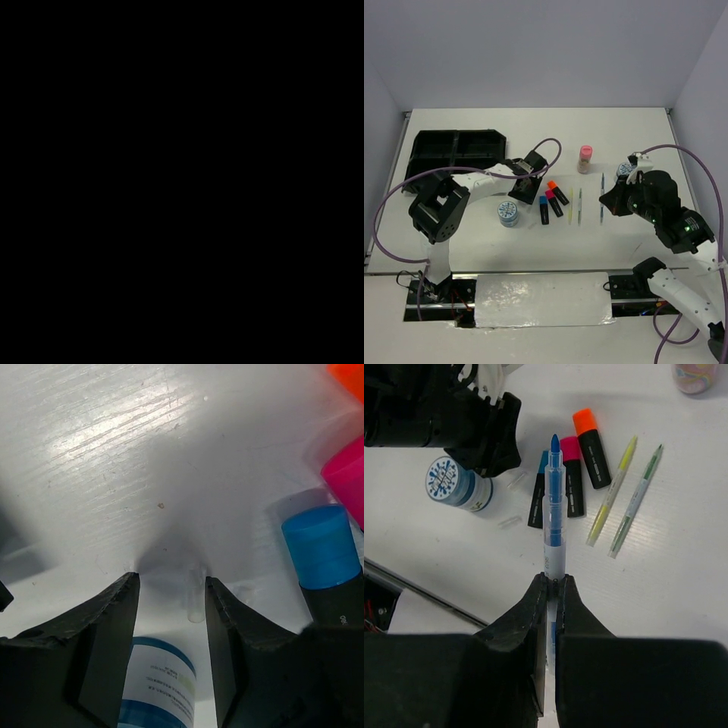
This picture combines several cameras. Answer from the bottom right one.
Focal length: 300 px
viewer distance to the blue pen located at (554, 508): 12.0 cm
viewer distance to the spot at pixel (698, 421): 32.7 cm
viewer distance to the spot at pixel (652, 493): 34.5 cm
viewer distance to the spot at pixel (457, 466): 40.0 cm
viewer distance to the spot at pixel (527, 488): 42.9 cm
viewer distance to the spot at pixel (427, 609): 49.1 cm
